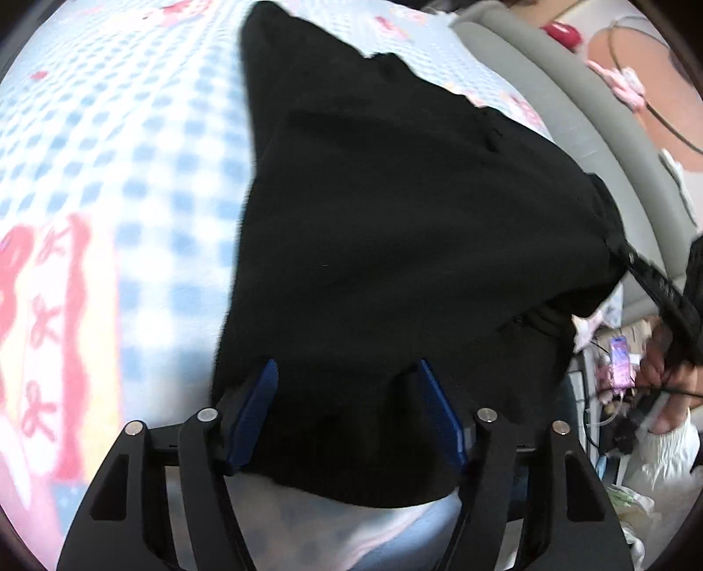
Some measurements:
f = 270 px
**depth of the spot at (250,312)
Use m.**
approx. 0.130 m

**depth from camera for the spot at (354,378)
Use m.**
approx. 0.132 m

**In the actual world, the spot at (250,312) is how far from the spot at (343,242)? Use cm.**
approx. 6.0 cm

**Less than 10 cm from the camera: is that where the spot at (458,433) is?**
yes

